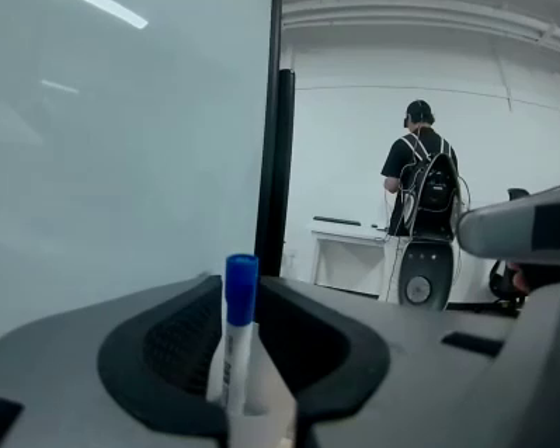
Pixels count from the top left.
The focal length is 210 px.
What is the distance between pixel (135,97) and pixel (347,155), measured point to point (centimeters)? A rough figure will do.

230

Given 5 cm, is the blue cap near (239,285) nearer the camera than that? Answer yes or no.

No

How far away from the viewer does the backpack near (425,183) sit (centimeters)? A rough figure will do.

100

